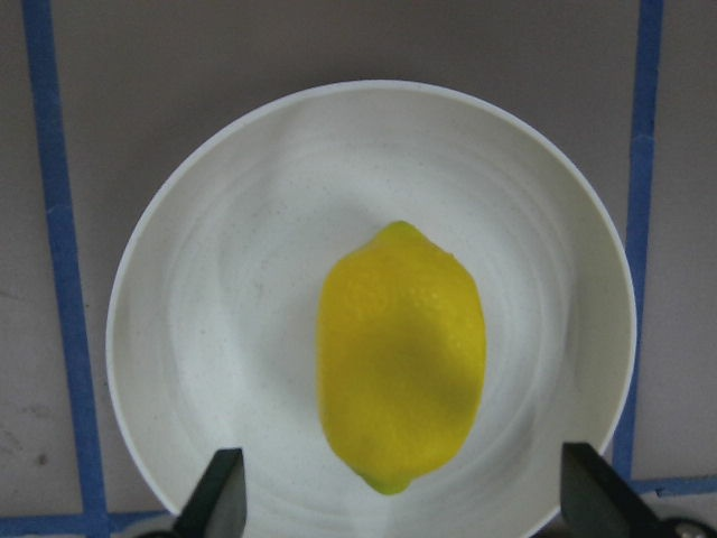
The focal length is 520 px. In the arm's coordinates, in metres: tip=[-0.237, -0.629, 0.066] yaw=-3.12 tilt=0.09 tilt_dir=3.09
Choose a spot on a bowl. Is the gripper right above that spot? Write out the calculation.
Bowl: pixel (235, 246)
Where the gripper would land: (398, 454)
Gap right in the picture ≈ -0.054 m
Gap up in the picture ≈ 0.063 m
Picture right, in the arm's axes = (cos(yaw), sin(yaw)) = (cos(-3.12), sin(-3.12)) = (-1.000, -0.022)
Picture up, in the arm's axes = (-sin(yaw), cos(yaw)) = (0.022, -1.000)
Move = gap right × picture right + gap up × picture up = -0.054 × (-1.000, -0.022) + 0.063 × (0.022, -1.000) = (0.055, -0.062) m
Goal = tip + move = (-0.237, -0.629) + (0.055, -0.062) = (-0.182, -0.691) m
Distance to move = √(0.055² + (-0.062)²) = 0.083 m
Lined up (within 0.02 m)? 0.083 ≥ 0.02, so no
